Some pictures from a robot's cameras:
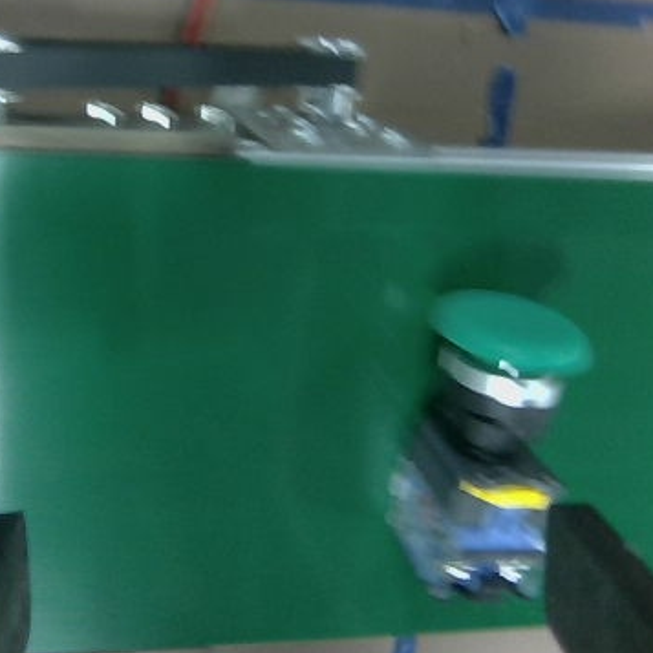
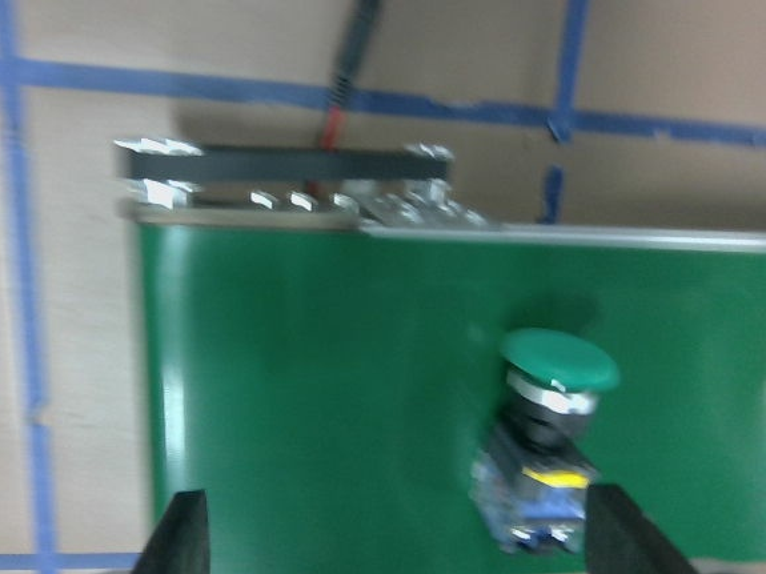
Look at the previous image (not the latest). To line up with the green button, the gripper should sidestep right.
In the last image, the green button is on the right.
